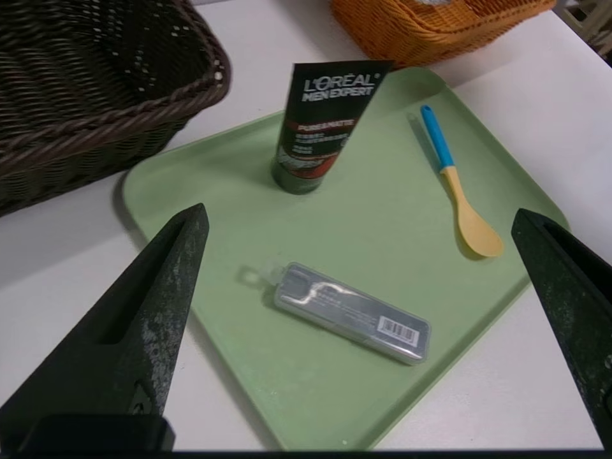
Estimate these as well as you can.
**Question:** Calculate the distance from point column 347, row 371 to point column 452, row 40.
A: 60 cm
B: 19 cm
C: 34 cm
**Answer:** C

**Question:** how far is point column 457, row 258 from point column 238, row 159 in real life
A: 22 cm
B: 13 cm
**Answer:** A

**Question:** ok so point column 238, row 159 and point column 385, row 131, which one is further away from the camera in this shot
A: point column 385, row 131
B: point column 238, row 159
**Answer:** A

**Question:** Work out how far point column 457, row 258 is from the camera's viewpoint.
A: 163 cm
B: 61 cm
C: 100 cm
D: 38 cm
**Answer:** D

